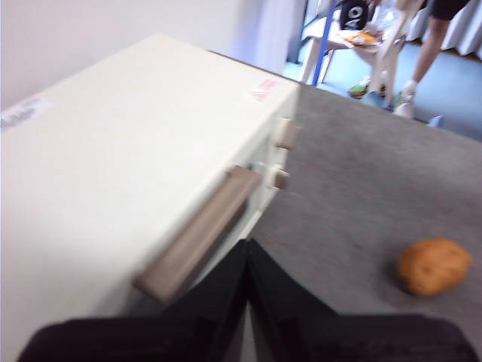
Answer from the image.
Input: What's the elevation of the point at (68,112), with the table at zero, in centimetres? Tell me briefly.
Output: Its height is 20.3 centimetres.
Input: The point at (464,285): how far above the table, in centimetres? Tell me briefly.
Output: Its height is 0.0 centimetres.
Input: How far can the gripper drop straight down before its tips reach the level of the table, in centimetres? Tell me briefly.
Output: I'd estimate 28.9 centimetres.
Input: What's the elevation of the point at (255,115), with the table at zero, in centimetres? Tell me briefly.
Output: It's 20.3 centimetres up.
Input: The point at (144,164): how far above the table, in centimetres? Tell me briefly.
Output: Its height is 20.2 centimetres.
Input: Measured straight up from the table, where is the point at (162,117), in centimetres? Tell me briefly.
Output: It's 20.2 centimetres up.
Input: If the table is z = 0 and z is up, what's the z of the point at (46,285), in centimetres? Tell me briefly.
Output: It's 20.0 centimetres up.
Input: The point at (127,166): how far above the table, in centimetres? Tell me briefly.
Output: It's 20.2 centimetres up.
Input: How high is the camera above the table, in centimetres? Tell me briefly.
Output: The camera is at 39.8 centimetres.
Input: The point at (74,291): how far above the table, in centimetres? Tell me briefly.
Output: It's 20.0 centimetres up.
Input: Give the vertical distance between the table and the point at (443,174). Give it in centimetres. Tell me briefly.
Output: It's 0.0 centimetres up.
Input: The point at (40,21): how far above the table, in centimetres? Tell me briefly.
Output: Its height is 18.0 centimetres.
